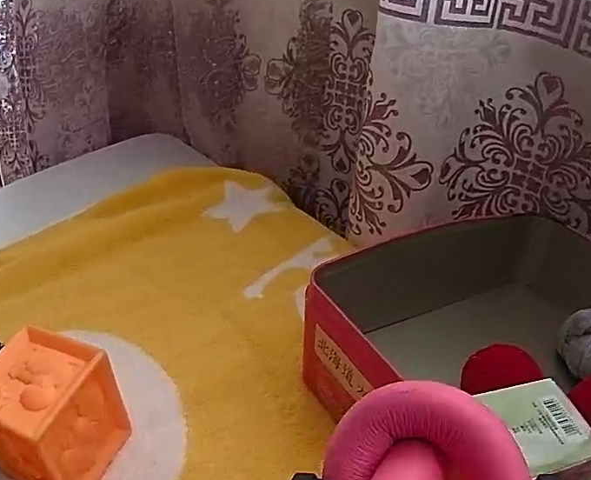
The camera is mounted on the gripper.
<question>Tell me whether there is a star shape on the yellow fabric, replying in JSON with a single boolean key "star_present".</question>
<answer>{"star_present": true}</answer>
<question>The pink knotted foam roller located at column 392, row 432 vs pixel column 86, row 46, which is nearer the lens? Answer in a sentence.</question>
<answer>Between the pink knotted foam roller located at column 392, row 432 and pixel column 86, row 46, the one that comes first in depth is the pink knotted foam roller located at column 392, row 432.</answer>
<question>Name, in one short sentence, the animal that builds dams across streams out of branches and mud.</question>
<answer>Beavers build dams across streams out of branches and mud.</answer>
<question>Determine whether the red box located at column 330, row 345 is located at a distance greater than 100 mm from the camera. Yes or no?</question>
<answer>Yes</answer>
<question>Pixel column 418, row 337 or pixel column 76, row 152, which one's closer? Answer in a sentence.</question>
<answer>Comparing how far pixel column 76, row 152 and pixel column 418, row 337 are from the camera, the nearer is pixel column 418, row 337.</answer>
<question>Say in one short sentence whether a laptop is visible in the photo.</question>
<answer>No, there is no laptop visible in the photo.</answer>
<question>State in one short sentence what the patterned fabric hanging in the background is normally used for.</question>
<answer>It is a curtain, normally used to cover a window and block light or give privacy.</answer>
